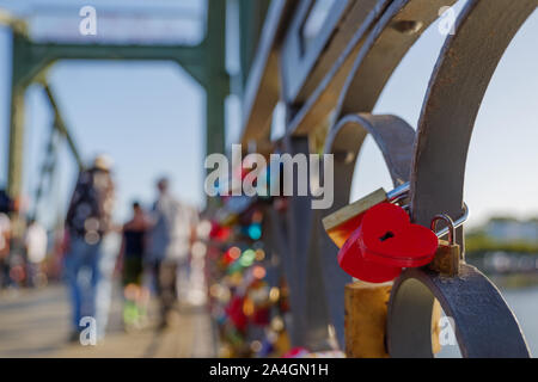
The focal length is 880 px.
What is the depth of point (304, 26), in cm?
77.6
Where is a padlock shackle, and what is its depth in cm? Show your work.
Position in the image: (453, 222)
Edge pixels: (433, 230), (468, 213)
Span in the image = √((468 − 433)² + (230 − 213)²) = 39 px
Actual span ≈ 2.4 cm
Depth = focal length × actual span / span in the image = 880 × 2.4 / 39 = 54.2 cm
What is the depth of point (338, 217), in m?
0.58
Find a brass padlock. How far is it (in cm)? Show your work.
Position in the image: (446, 250)
Edge pixels: (445, 214), (448, 276)
Span in the image = √((448 − 445)² + (276 − 214)²) = 62 px
Actual span ≈ 3.7 cm
Depth = focal length × actual span / span in the image = 880 × 3.7 / 62 = 52.5 cm
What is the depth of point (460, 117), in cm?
54.6
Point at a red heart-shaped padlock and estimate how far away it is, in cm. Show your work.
Position in the image: (395, 238)
Edge pixels: (361, 223), (434, 254)
Span in the image = √((434 − 361)² + (254 − 223)²) = 79 px
Actual span ≈ 4.8 cm
Depth = focal length × actual span / span in the image = 880 × 4.8 / 79 = 53.5 cm
